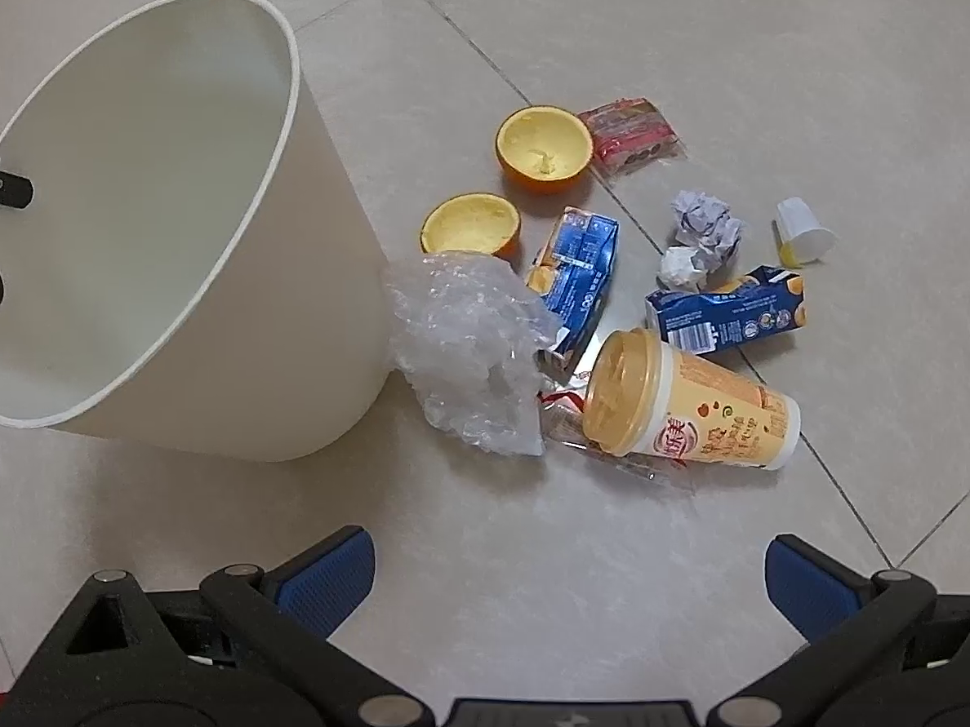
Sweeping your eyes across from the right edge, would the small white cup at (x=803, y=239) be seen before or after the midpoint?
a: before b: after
a
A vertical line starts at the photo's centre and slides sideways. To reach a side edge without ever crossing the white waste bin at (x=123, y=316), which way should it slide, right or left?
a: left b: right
b
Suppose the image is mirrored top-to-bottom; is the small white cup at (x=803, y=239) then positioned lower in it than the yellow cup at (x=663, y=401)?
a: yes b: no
a
